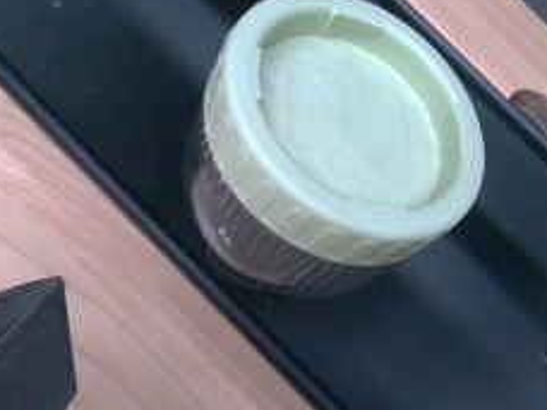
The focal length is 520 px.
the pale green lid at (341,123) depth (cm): 15
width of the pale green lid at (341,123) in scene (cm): 7
